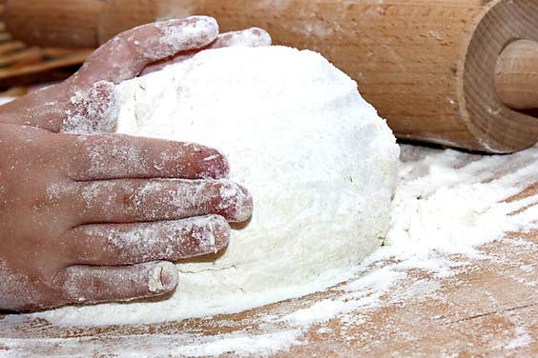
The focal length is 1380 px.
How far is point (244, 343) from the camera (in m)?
0.548
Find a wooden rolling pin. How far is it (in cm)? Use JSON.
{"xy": [401, 46], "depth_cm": 66.1}
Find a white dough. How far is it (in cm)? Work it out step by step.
Position in the image: (279, 167)
Opposite edges: (228, 312), (302, 52)
Apparent span = sqrt((302 - 228)**2 + (312 - 52)**2) = 270 px
Real span ~ 11.6 cm
Depth = focal length * real span / apparent span = 1380 * 11.6 / 270 = 59.3 cm
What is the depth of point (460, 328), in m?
0.534
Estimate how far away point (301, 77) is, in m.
0.601
